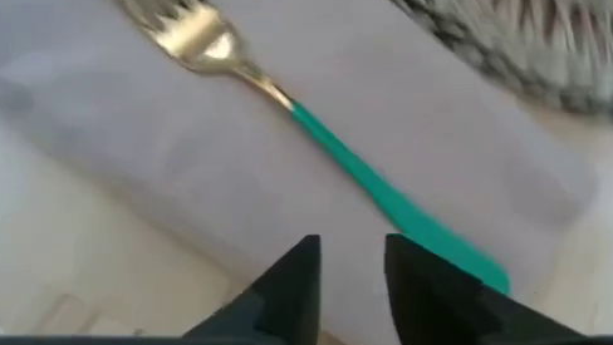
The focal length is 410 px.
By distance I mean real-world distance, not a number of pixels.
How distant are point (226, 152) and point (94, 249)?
53mm

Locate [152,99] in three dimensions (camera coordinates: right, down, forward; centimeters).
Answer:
(-5.2, -2.5, 14.0)

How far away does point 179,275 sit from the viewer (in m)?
0.138

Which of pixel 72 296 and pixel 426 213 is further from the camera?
pixel 426 213

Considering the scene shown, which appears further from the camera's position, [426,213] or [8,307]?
[426,213]

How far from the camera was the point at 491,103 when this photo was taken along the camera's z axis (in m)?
0.177

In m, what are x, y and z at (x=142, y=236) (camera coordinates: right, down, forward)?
(-0.055, 0.022, 0.138)

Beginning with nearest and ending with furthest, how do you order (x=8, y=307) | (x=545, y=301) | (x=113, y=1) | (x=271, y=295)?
(x=271, y=295) → (x=8, y=307) → (x=113, y=1) → (x=545, y=301)

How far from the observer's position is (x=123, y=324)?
5.14 inches

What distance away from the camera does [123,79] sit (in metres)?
0.140

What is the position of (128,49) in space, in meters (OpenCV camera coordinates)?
(-0.061, -0.043, 0.142)

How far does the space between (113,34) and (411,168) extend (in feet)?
0.391

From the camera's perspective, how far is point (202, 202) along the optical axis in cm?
14.1

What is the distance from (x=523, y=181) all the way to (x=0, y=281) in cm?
19.6

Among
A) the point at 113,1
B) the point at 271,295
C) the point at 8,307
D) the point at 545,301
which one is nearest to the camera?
the point at 271,295

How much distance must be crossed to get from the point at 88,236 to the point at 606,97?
0.775 ft

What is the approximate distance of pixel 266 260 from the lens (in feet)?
0.472

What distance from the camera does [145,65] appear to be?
142 mm

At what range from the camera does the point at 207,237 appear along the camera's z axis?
14.2 centimetres

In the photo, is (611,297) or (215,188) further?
(611,297)

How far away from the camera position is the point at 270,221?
143mm

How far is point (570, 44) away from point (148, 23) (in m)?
0.197

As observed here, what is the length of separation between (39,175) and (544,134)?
204 mm
